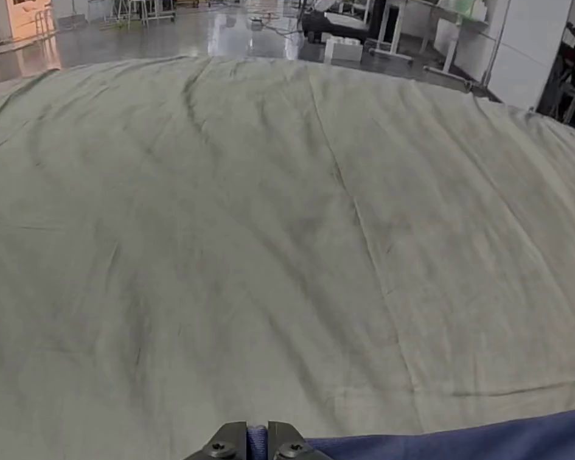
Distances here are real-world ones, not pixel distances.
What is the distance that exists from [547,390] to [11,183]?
0.558 m

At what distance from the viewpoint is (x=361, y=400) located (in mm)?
186

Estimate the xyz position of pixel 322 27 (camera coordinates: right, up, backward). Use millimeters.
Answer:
(392, 2112, -3242)

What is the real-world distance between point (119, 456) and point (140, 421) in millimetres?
23

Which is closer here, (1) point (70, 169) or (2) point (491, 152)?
(1) point (70, 169)

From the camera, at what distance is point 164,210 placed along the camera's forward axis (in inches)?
11.63

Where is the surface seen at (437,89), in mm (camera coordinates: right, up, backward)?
(371, 352, -772)

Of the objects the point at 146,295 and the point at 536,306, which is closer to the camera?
the point at 146,295

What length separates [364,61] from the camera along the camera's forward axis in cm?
307.9

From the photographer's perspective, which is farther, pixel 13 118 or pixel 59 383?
pixel 13 118

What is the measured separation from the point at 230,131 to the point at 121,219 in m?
0.203

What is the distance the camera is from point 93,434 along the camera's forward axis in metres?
0.146

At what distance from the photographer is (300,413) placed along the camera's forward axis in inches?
6.90

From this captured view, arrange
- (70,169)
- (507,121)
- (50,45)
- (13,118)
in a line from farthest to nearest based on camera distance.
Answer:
1. (50,45)
2. (507,121)
3. (13,118)
4. (70,169)

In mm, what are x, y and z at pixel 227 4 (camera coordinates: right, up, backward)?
(-970, 4142, -5464)

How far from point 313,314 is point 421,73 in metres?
3.526

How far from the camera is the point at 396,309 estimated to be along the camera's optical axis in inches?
9.52

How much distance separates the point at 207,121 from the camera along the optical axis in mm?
449

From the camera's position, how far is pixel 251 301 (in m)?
0.231

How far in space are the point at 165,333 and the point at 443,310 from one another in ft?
0.668

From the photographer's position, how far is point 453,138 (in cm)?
52.4

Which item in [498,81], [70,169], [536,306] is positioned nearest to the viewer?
[536,306]

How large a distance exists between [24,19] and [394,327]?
7403 mm
